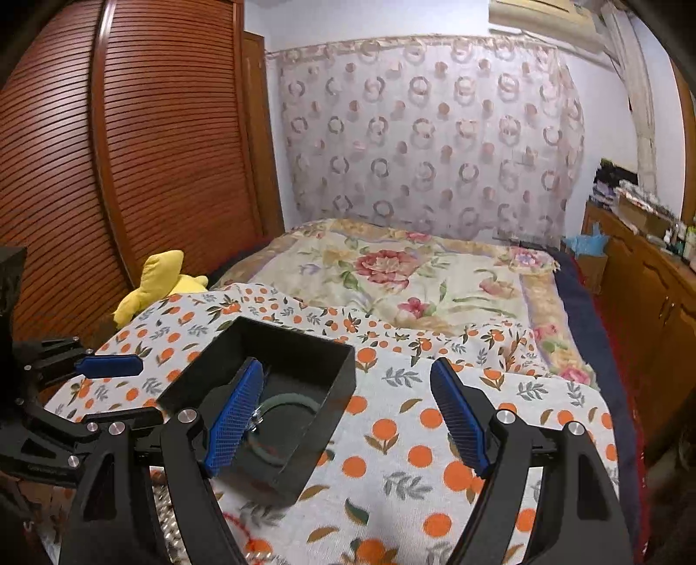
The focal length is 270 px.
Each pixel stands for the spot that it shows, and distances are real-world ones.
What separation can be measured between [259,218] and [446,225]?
1.330 metres

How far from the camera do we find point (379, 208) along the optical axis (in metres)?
1.986

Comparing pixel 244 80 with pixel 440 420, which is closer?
pixel 440 420

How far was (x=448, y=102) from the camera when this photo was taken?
1.381 m

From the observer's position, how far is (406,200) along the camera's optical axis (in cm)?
187.7

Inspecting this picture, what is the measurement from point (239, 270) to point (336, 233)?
20.49 inches

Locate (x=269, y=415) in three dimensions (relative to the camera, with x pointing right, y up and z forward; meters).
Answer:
(-0.071, -0.112, 0.221)

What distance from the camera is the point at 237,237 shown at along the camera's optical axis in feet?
3.781

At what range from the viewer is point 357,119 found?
1667mm

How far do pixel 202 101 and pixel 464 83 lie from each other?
1595 millimetres

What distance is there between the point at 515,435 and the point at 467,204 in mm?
1975

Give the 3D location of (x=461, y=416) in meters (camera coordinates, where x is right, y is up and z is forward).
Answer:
(0.039, -0.041, 0.077)

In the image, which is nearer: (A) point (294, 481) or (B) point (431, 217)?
(A) point (294, 481)

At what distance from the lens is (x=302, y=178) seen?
207.5cm

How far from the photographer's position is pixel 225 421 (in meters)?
0.072

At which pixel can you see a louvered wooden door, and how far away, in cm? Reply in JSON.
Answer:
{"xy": [152, 152], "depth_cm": 64.1}

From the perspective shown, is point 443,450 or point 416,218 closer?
point 443,450

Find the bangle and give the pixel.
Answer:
(287,402)

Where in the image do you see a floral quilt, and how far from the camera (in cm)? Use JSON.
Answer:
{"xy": [413, 278], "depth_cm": 96.0}

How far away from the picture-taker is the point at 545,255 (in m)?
1.024
